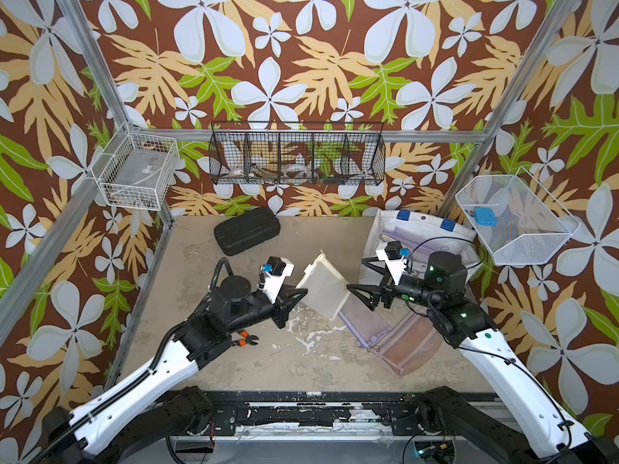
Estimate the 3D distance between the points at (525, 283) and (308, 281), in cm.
65.1
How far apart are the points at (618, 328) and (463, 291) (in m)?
0.334
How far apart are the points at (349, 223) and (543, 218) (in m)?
0.630
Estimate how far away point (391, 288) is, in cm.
59.7
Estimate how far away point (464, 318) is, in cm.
52.4
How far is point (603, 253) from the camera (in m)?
0.602
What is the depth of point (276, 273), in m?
0.567
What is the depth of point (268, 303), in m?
0.591
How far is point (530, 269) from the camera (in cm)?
79.2
